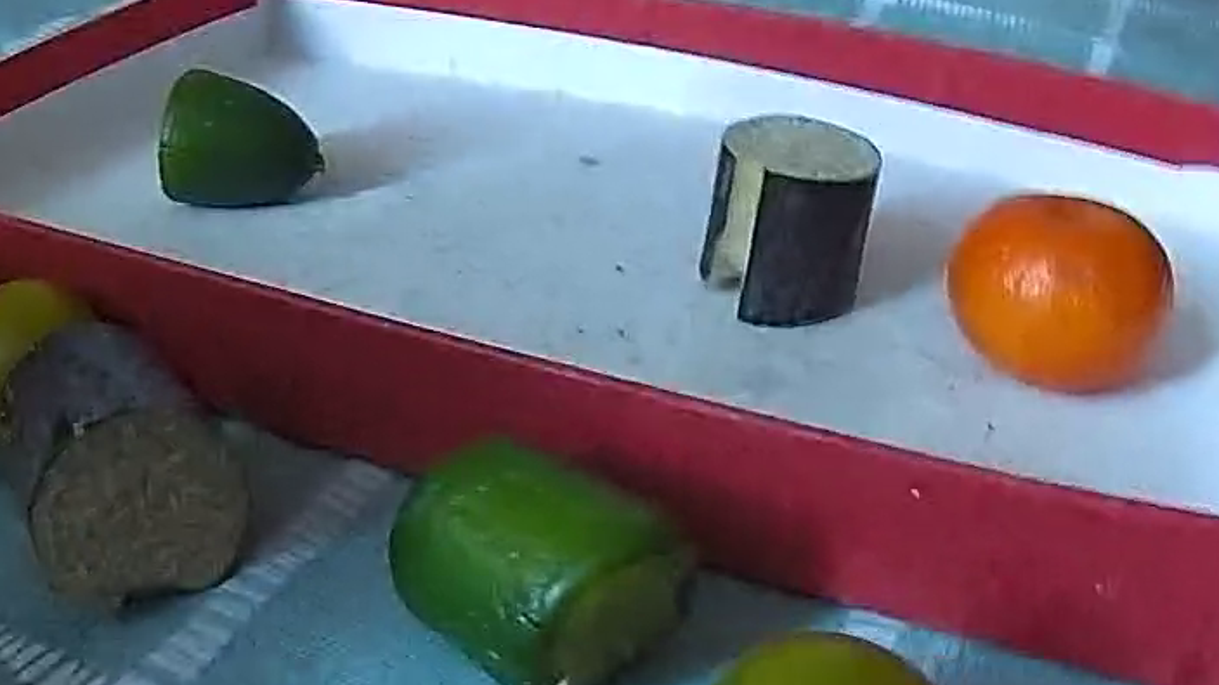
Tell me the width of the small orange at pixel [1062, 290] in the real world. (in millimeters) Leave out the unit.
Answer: 43
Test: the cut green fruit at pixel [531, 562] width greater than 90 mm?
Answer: No.
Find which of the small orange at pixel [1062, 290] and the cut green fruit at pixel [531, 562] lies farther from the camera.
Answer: small orange
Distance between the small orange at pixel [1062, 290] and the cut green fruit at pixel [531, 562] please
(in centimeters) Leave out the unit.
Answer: 12.6
